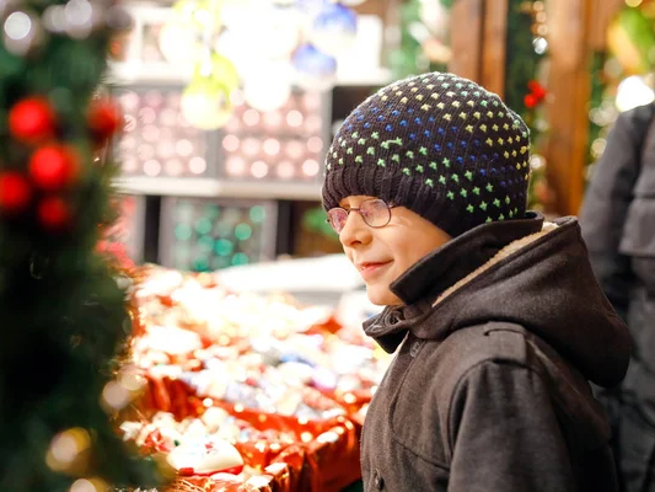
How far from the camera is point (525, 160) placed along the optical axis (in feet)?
3.57

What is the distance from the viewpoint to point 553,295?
96 centimetres

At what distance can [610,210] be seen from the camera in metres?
2.23

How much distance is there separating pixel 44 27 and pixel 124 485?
0.41 metres

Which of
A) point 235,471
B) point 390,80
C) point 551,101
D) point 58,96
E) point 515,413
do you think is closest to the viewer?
point 58,96

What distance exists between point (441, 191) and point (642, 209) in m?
1.33

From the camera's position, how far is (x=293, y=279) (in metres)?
3.83

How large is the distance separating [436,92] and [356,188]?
6.6 inches

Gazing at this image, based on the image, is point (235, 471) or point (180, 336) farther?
point (180, 336)

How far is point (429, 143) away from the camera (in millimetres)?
1022

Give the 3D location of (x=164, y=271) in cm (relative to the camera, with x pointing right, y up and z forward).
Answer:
(-72, -11, 344)

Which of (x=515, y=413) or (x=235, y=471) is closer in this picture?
(x=515, y=413)

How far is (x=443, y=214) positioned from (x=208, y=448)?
2.54ft

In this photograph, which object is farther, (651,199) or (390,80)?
(390,80)

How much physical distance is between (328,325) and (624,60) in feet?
8.74

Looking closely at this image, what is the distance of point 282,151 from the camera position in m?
5.46

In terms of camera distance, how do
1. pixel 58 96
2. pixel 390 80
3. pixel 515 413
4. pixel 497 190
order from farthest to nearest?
pixel 390 80, pixel 497 190, pixel 515 413, pixel 58 96

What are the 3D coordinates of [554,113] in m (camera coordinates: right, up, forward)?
(0.98, 0.57, 3.36)

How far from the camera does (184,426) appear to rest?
1.77 metres

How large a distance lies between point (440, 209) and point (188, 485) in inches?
26.4

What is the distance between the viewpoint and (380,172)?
104 cm

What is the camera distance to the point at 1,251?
0.62m

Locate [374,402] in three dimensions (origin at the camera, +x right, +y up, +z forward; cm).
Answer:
(7, -24, 119)
